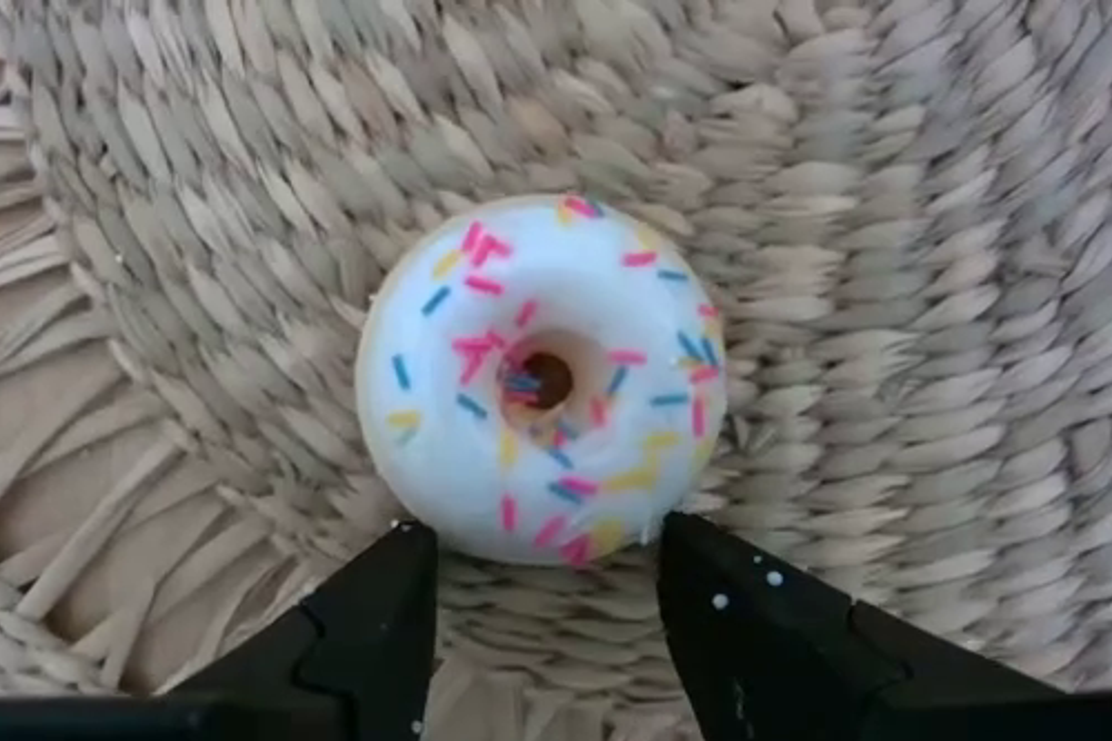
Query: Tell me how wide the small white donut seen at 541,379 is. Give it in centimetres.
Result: Close to 4.5 cm.
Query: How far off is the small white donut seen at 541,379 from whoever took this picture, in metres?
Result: It's about 0.091 m away.
